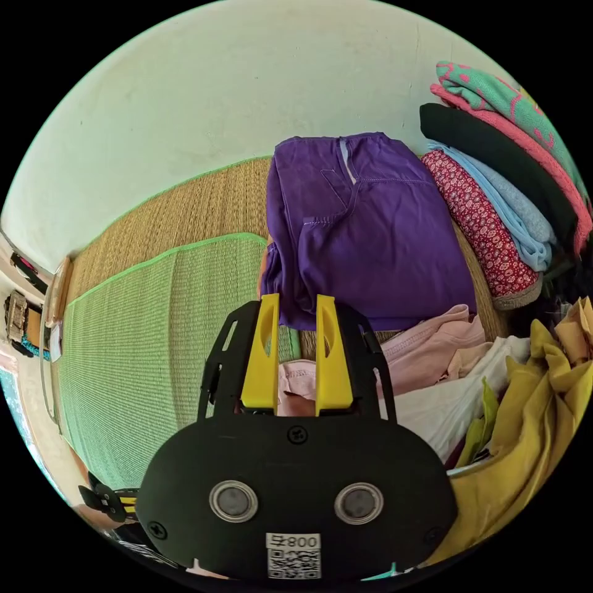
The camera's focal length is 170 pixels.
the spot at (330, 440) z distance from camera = 0.043 meters
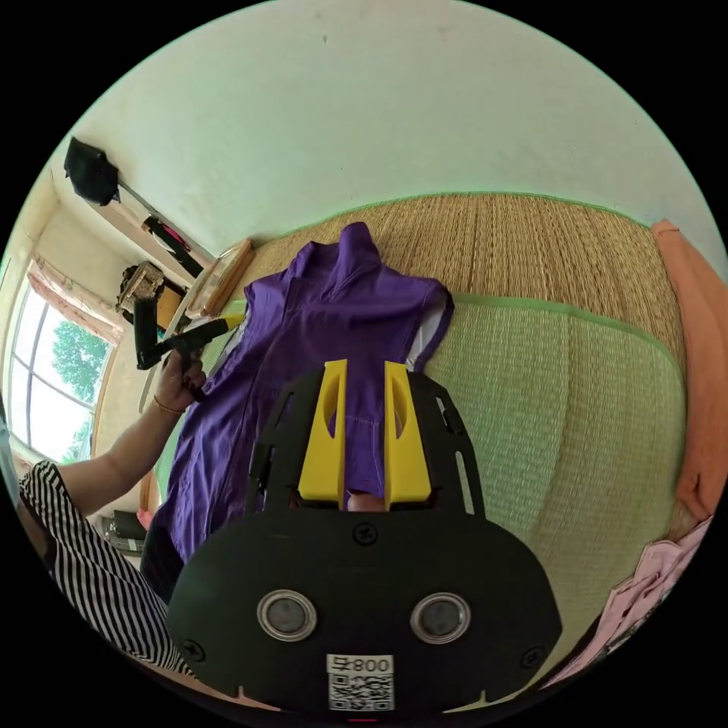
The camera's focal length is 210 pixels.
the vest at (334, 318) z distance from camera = 0.292 meters
